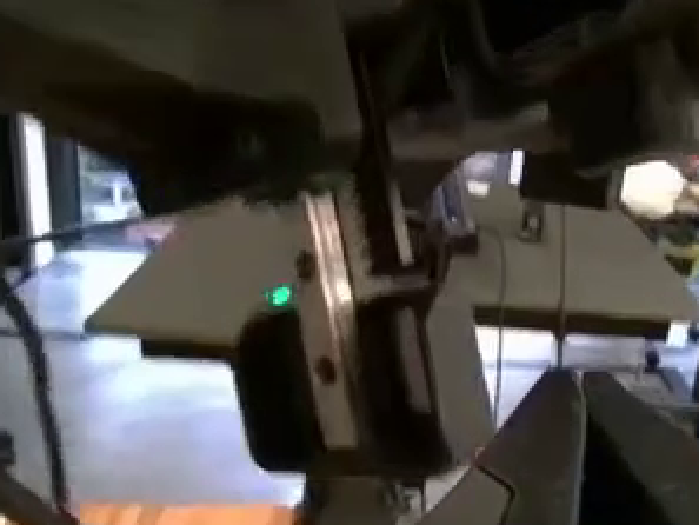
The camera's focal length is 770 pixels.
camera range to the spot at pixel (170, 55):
123 millimeters
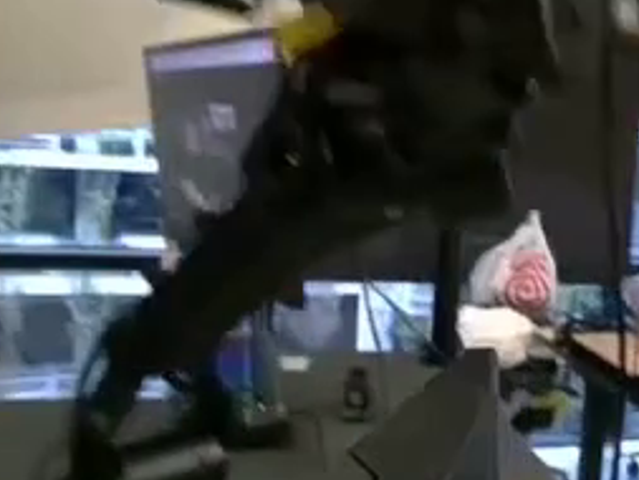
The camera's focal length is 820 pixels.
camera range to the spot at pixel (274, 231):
399 millimeters
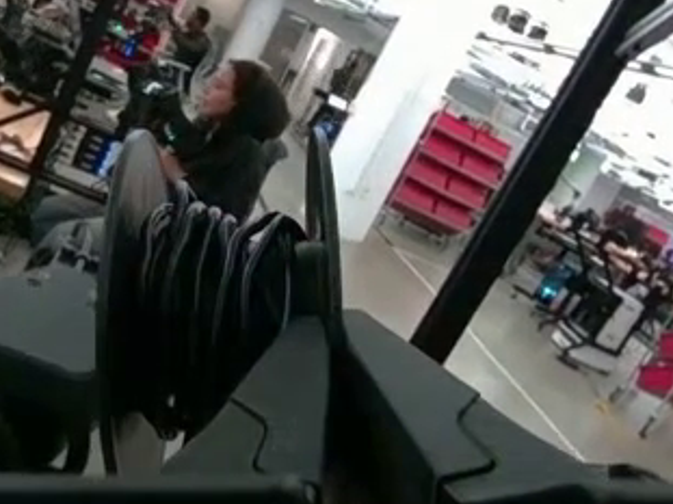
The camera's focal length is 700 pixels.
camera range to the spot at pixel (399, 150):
5330 millimeters
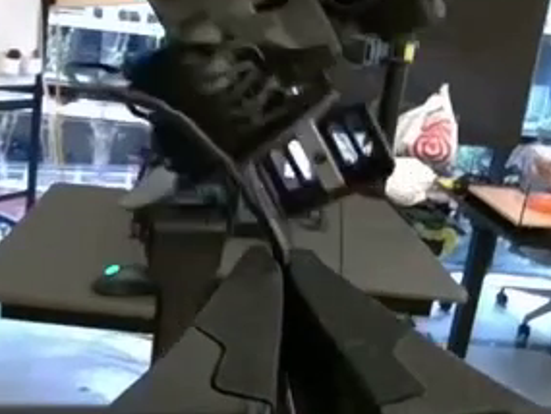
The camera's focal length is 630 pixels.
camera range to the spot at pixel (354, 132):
274 millimeters
